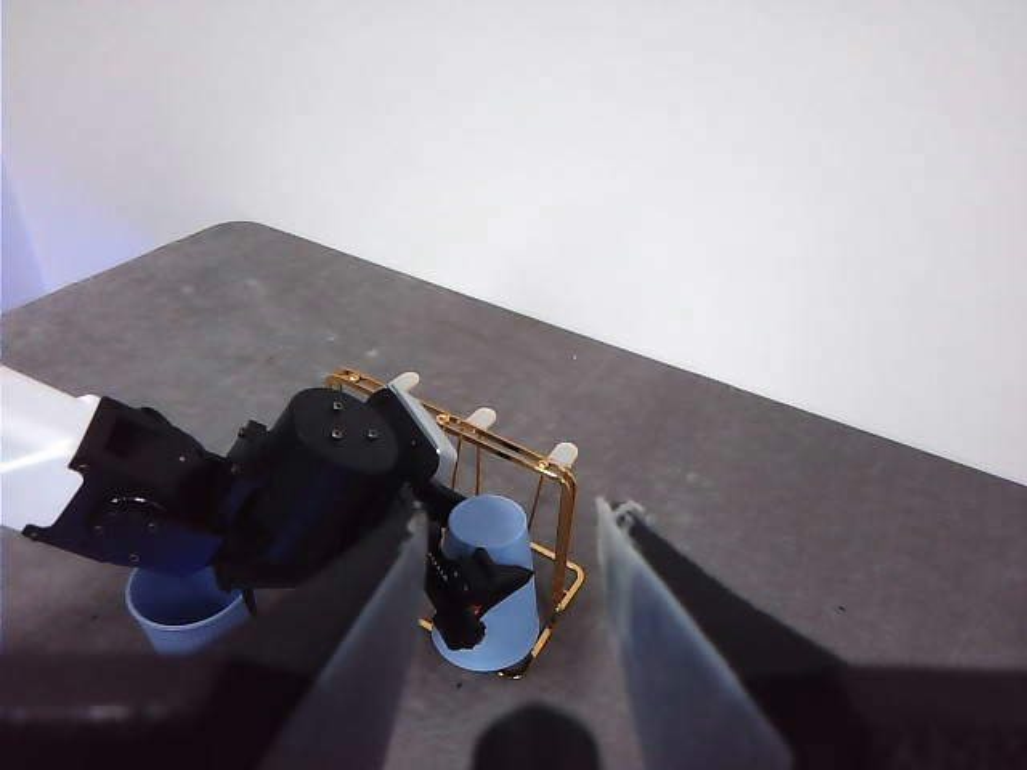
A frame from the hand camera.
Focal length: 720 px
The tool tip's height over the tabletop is 42.5 centimeters.
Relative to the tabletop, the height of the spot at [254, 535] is 24.1 centimeters.
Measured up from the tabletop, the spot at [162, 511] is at 25.9 centimeters.
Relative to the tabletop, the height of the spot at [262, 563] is 22.6 centimeters.
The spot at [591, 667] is 0.0 centimeters above the tabletop.
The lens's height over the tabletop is 52.6 centimeters.
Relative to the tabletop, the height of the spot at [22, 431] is 30.7 centimeters.
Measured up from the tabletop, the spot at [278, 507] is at 25.8 centimeters.
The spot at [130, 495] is 27.1 centimeters above the tabletop.
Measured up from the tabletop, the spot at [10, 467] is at 29.4 centimeters.
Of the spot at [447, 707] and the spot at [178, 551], the spot at [447, 707] is lower.
